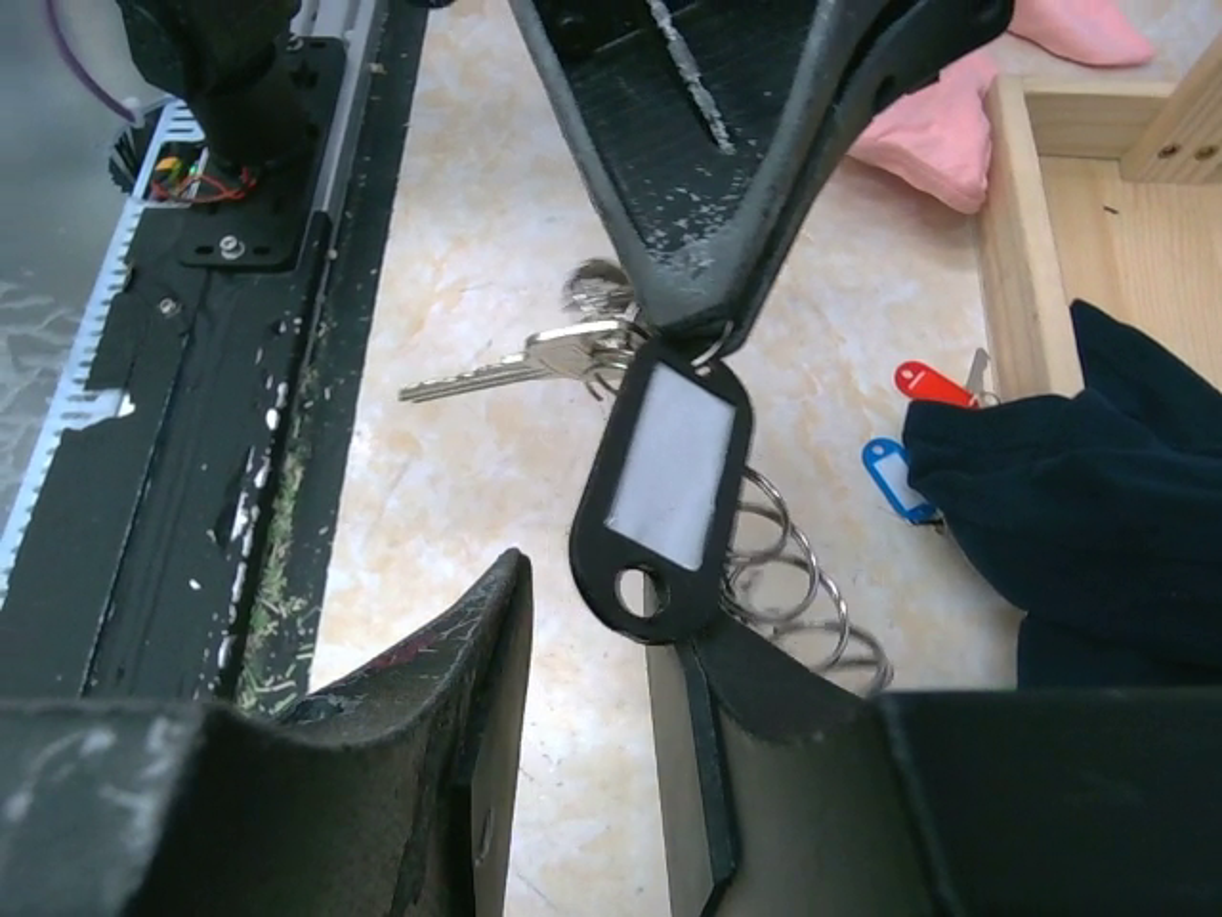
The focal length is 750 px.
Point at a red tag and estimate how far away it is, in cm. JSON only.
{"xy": [932, 381], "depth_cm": 40.9}
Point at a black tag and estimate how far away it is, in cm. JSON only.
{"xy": [671, 478], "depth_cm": 10.3}
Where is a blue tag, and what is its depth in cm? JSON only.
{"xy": [886, 472], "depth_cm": 38.7}
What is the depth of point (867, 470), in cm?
39.0
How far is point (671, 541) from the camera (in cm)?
9.9
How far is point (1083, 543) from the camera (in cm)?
28.6
